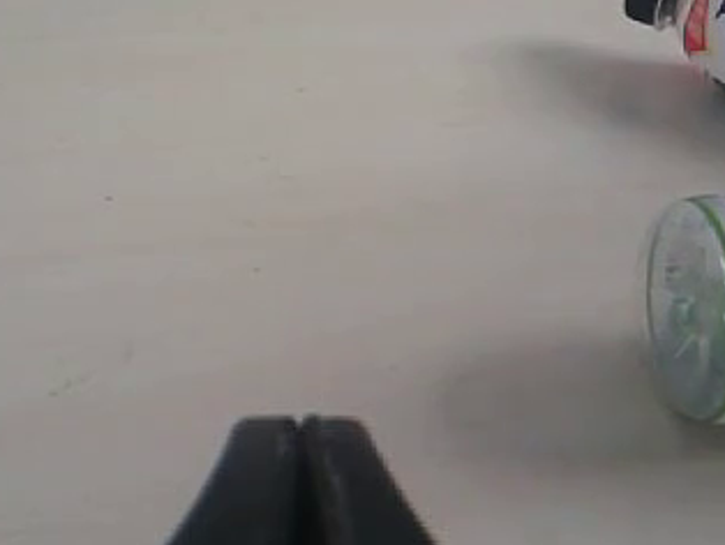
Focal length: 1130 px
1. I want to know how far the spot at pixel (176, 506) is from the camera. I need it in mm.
Around 336 millimeters.
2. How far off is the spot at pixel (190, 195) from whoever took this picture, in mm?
Around 458 millimeters.
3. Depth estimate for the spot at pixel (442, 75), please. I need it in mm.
Around 543 millimeters.
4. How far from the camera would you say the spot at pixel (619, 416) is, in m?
Around 0.372 meters.
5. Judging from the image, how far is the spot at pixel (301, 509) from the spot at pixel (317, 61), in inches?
Around 18.5 inches.
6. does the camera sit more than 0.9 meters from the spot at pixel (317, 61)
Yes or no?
No.
